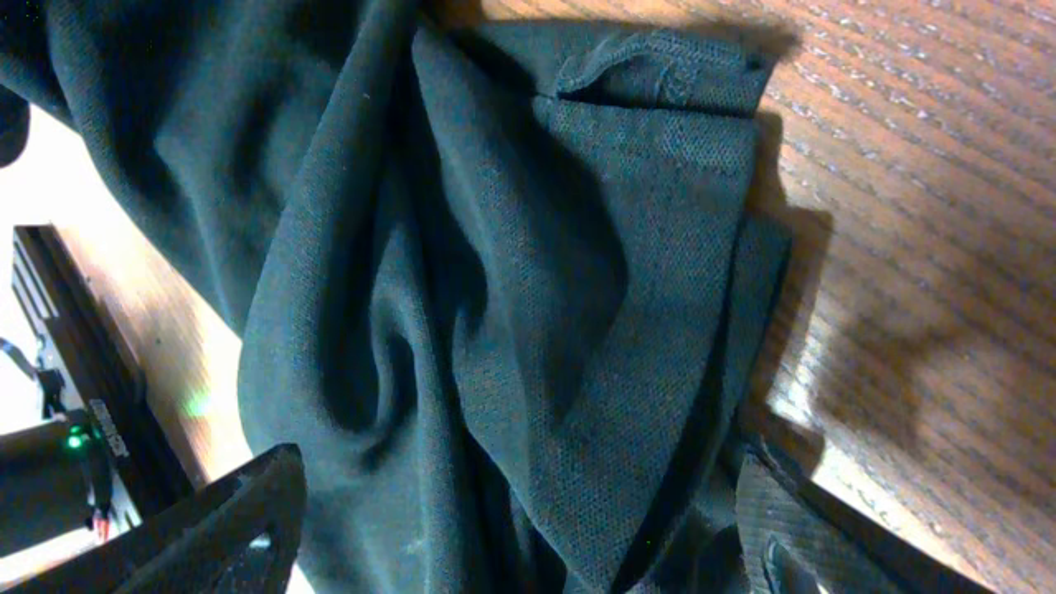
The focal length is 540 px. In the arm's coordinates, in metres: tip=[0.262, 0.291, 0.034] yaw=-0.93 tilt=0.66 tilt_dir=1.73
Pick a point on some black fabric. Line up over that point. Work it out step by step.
Black fabric: pixel (441, 205)
Where the gripper would land: (543, 475)
Offset right in the picture ≈ -0.052 m
Offset up in the picture ≈ 0.051 m
Picture right, in the arm's axes = (cos(yaw), sin(yaw)) = (cos(-0.93), sin(-0.93)) = (0.598, -0.802)
Picture up, in the arm's axes = (-sin(yaw), cos(yaw)) = (0.802, 0.598)
Move = offset right × picture right + offset up × picture up = -0.052 × (0.598, -0.802) + 0.051 × (0.802, 0.598) = (0.010, 0.072) m
New position = tip + move = (0.262, 0.291) + (0.010, 0.072) = (0.272, 0.363) m
Distance to move = √(0.010² + 0.072²) = 0.073 m
Lined up already (within 0.02 m)? 0.073 ≥ 0.02, so no
